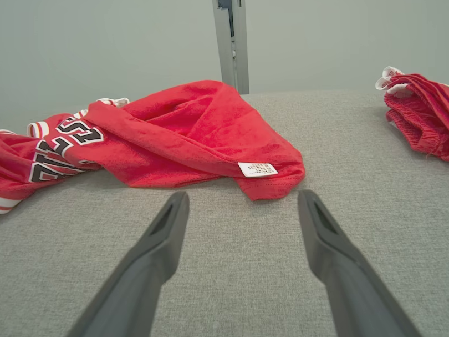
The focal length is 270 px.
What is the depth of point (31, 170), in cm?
26.4
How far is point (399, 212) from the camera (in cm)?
23.1
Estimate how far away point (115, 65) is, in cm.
75.8
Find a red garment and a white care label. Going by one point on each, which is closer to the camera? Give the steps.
Red garment: pixel (173, 140), depth ≈ 25.8 cm
White care label: pixel (254, 170), depth ≈ 23.4 cm
Comparison: 23.4 < 25.8
Closer: white care label
